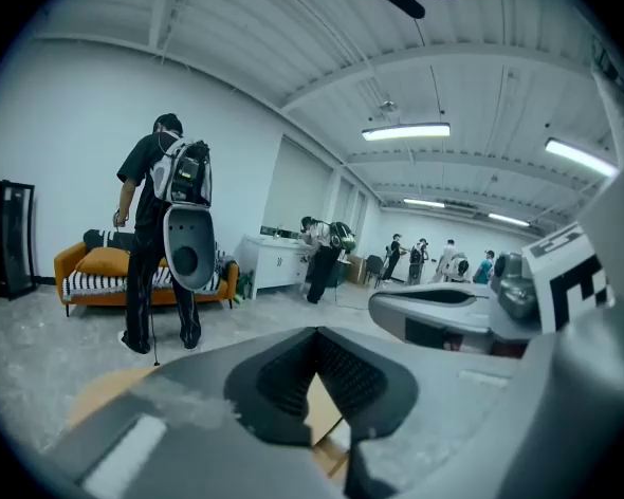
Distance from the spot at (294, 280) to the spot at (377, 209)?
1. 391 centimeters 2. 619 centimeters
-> 1
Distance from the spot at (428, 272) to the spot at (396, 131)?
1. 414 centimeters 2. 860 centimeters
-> 1
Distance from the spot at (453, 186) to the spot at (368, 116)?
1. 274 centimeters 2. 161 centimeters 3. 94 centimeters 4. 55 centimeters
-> 1
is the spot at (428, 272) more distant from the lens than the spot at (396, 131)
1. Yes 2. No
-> 1
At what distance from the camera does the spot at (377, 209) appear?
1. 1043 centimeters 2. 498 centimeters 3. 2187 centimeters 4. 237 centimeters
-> 2
